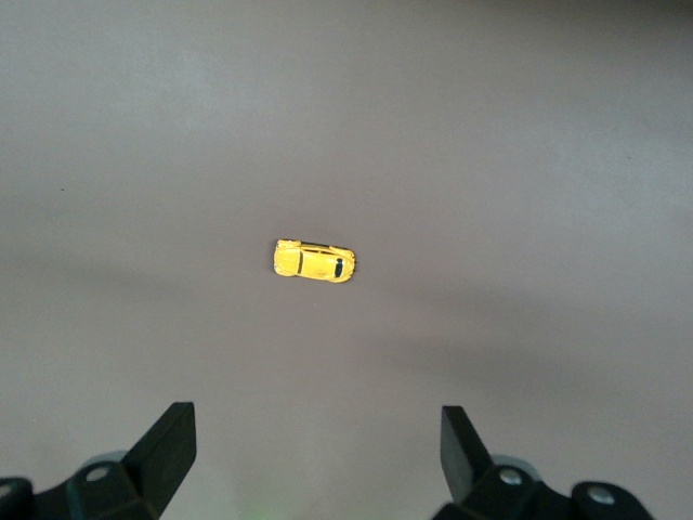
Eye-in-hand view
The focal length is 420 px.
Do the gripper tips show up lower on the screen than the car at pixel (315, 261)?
Yes.

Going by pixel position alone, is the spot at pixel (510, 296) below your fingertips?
No.

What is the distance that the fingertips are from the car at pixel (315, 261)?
The car at pixel (315, 261) is 38.2 cm away.

